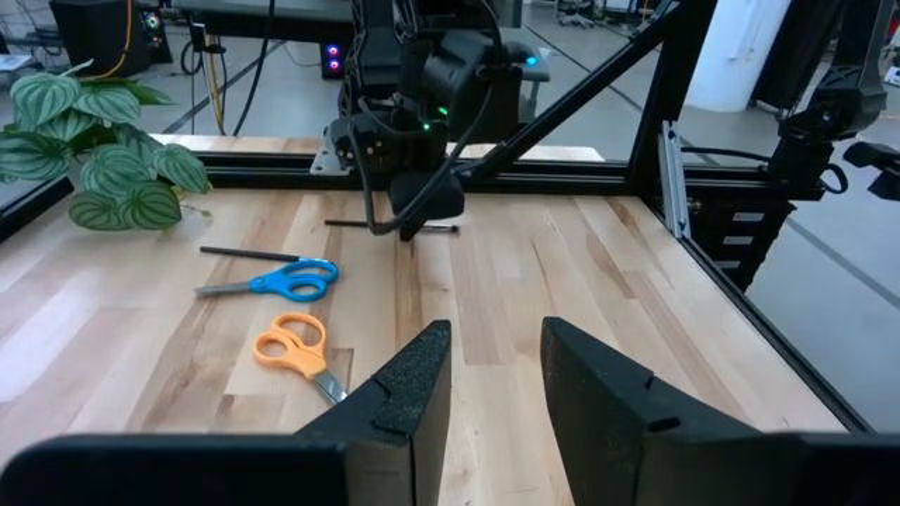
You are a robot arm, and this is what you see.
1. Would the orange scissors at (301, 359) be close enough for the gripper if its fingertips can move just 10 centimetres?
(A) No (B) Yes
(A) No
2. Relative to where the blue scissors at (286, 280) is in the frame, is the orange scissors at (301, 359) up or down?
(A) up (B) down
(B) down
3. As seen in the picture, which way should the gripper move horizontally to close the gap between itself and the blue scissors at (286, 280)?
(A) left (B) right
(A) left
4. Would 20 centimetres of travel straight ahead put the fingertips further forward than the blue scissors at (286, 280)?
(A) Yes (B) No
(B) No
